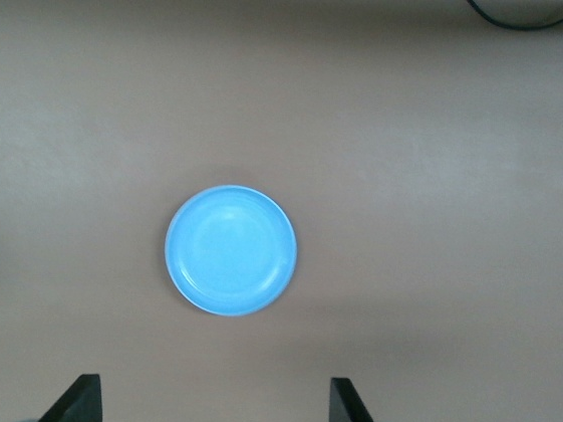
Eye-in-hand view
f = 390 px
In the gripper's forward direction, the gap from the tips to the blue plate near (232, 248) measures 44.4 centimetres.
